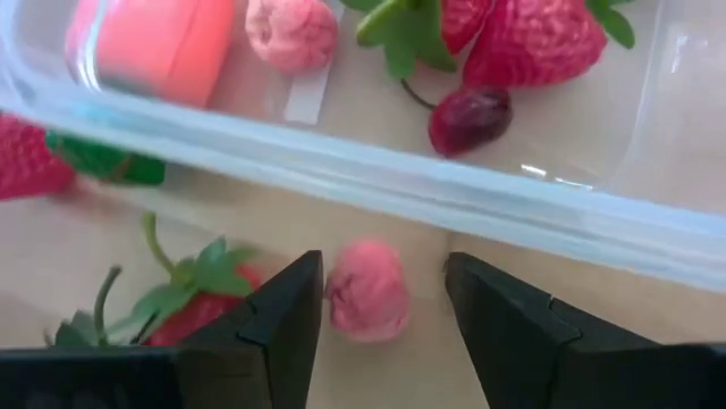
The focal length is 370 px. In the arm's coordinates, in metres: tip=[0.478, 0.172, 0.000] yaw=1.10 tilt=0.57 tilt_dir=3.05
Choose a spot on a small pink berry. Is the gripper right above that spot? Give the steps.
Small pink berry: at (369, 290)
Spot straight below the gripper: (397, 268)
Gap right in the picture ≈ -0.008 m
Gap up in the picture ≈ -0.006 m
Picture right, in the arm's axes = (cos(yaw), sin(yaw)) = (cos(1.10), sin(1.10)) = (0.454, 0.891)
Picture up, in the arm's axes = (-sin(yaw), cos(yaw)) = (-0.891, 0.454)
Move = gap right × picture right + gap up × picture up = -0.008 × (0.454, 0.891) + (-0.006) × (-0.891, 0.454) = (0.002, -0.010) m
Goal = tip + move = (0.478, 0.172) + (0.002, -0.010) = (0.480, 0.162) m
Distance to move = √(0.002² + (-0.010)²) = 0.010 m
Lined up (within 0.02 m)? 0.010 < 0.02, so yes
